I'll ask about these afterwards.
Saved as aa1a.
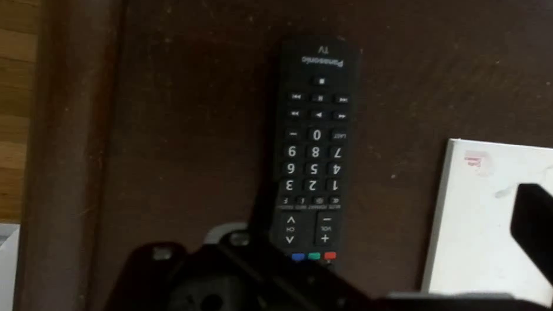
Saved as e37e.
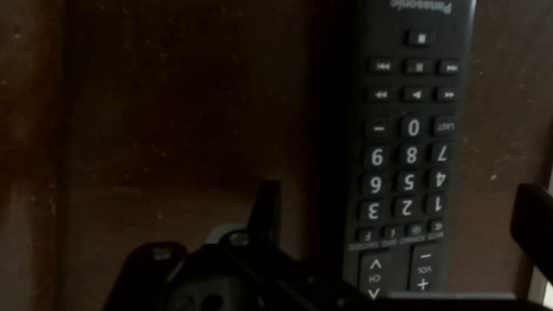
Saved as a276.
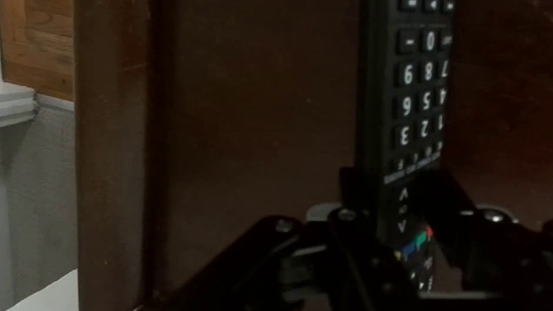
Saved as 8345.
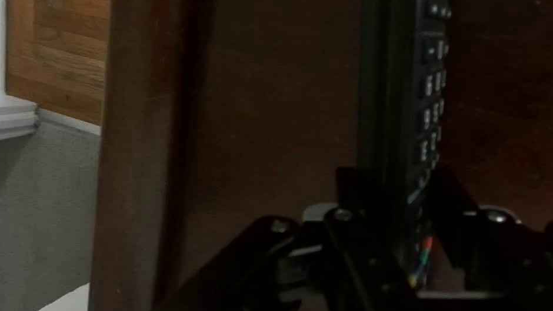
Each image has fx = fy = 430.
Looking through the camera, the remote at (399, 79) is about 134 mm away.
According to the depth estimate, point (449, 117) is 182 mm from the camera.
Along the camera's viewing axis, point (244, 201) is 239 mm out.
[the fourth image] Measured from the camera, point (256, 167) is 231 mm away.
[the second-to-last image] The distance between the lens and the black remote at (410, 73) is 141 mm.
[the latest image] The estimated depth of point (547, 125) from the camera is 165 mm.
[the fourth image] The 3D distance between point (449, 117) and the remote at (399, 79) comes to 61 mm.
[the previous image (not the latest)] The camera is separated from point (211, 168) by 244 mm.
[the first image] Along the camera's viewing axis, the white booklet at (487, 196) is 314 mm out.
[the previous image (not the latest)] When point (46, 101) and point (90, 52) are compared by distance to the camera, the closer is point (90, 52).
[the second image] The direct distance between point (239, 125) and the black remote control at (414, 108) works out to 67 mm.
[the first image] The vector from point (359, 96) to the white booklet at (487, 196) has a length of 127 mm.
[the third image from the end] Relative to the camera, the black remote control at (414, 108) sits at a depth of 157 mm.
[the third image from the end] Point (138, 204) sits 166 mm from the camera.
